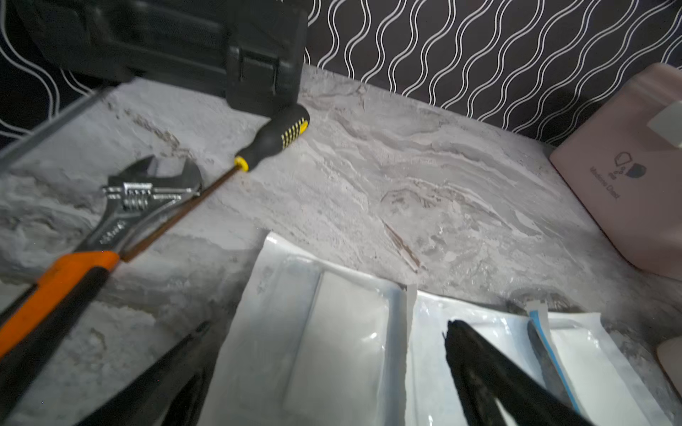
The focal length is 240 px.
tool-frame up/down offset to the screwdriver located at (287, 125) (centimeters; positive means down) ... -5
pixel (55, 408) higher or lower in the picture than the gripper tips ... lower
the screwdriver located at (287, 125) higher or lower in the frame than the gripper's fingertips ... higher
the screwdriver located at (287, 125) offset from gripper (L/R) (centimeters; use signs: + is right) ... -5
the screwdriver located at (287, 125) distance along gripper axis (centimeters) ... 17
